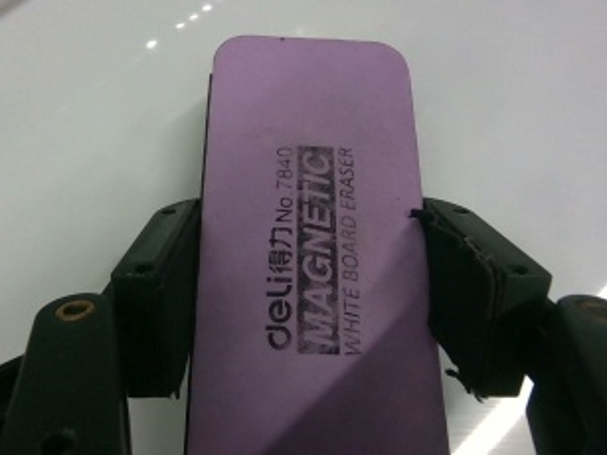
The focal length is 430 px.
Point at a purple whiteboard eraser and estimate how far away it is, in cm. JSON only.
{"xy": [317, 366], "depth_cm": 7.7}
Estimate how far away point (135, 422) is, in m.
0.11
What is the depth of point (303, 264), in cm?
8.3
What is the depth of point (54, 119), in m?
0.14
